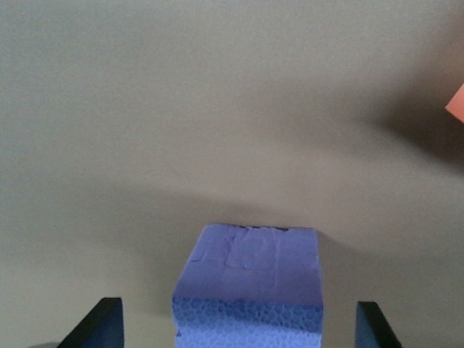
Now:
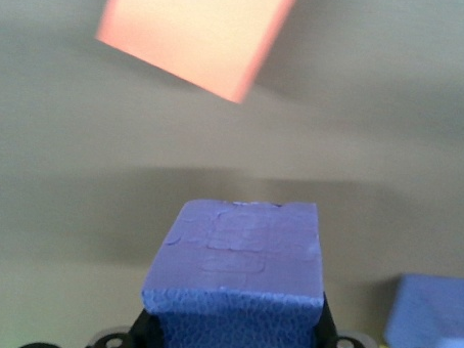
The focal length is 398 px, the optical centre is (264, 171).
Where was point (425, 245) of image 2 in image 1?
out of view
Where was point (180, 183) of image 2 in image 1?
[431, 278]
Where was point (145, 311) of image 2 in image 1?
on the gripper
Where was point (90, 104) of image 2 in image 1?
[357, 185]
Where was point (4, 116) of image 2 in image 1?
[254, 188]
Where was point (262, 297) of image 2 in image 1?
moved
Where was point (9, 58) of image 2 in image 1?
[280, 128]
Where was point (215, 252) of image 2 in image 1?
moved
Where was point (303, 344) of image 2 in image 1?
moved
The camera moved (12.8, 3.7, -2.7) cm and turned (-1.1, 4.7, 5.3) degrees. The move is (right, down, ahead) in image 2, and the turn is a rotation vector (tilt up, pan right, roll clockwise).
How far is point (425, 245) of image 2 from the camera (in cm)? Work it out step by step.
Same point in image 1: out of view, so can't triangulate
Depth by eye ≈ 26.8 cm
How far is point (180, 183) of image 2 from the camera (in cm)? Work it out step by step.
Same point in image 1: (431, 278)
Lens distortion: small
With the camera's turn undone = (431, 278) rotated by (1.1, -4.7, -5.3) degrees = (402, 253)
Shift in x = 402 − 180 = 222 px
Pixels from centre = 402 − 264 = 138 px
Depth = (focal length × move right − pixels from centre × move ahead) ÷ shift = (398 × 12.8 − 138 × (-2.7)) ÷ 222 = (5094.4 − (-372.6)) ÷ 222 = 5467 ÷ 222 = 24.6 cm
